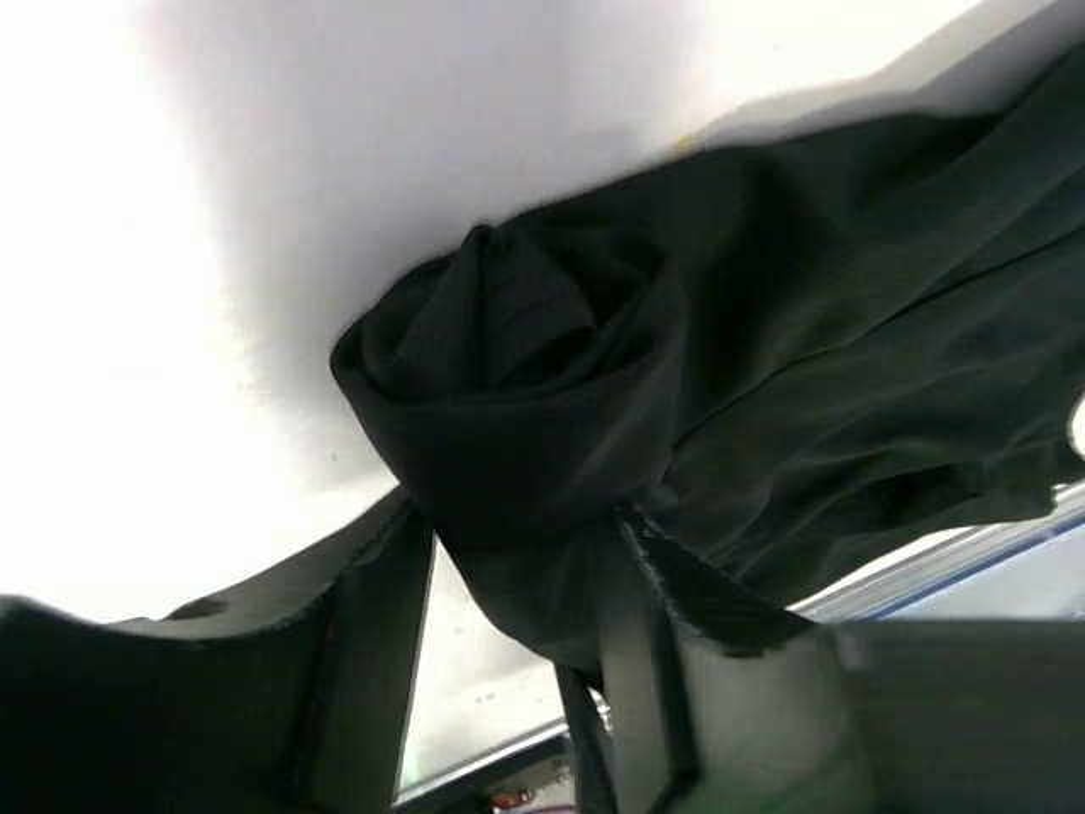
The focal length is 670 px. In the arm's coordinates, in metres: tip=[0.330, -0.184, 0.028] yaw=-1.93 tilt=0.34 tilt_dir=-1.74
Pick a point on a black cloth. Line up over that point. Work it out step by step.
Black cloth: at (807, 346)
Spot straight below the gripper: (513, 490)
Error right in the picture: about 0.073 m
Error up in the picture: about 0.019 m
Picture right, in the arm's axes = (cos(yaw), sin(yaw)) = (cos(-1.93), sin(-1.93)) = (-0.352, -0.936)
Picture up, in the arm's axes = (-sin(yaw), cos(yaw)) = (0.936, -0.352)
Move = error right * picture right + error up * picture up = 0.073 * (-0.352, -0.936) + 0.019 * (0.936, -0.352) = (-0.008, -0.075) m
Target = tip + move = (0.330, -0.184) + (-0.008, -0.075) = (0.322, -0.259) m
Length of the move = sqrt((-0.008)^2 + (-0.075)^2) = 0.075 m
Lined up before moving (within 0.02 m)? 0.075 >= 0.02, so no
